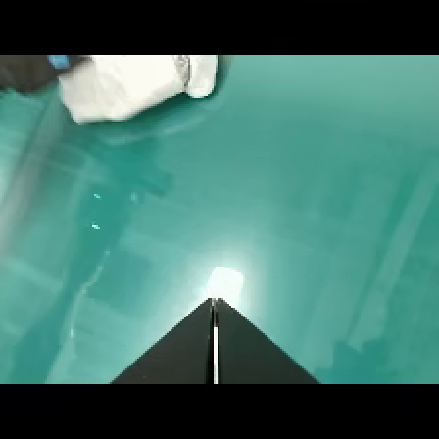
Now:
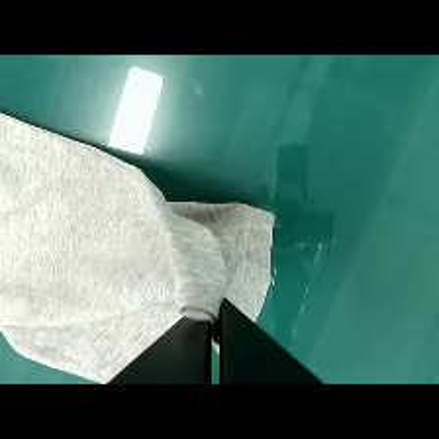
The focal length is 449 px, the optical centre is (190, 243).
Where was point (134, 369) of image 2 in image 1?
on the gripper
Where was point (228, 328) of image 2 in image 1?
on the gripper
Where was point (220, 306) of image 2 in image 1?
on the gripper
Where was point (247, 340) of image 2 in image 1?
on the gripper
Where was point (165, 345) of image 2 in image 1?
on the gripper
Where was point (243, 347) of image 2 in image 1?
on the gripper
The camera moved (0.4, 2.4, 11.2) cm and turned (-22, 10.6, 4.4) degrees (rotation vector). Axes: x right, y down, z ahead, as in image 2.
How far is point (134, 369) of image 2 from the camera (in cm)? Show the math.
Same point in image 1: it moves with the camera, so can't triangulate
Depth ≈ 11.1 cm
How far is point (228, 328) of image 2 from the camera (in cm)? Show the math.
Same point in image 1: it moves with the camera, so can't triangulate
Depth ≈ 13.7 cm
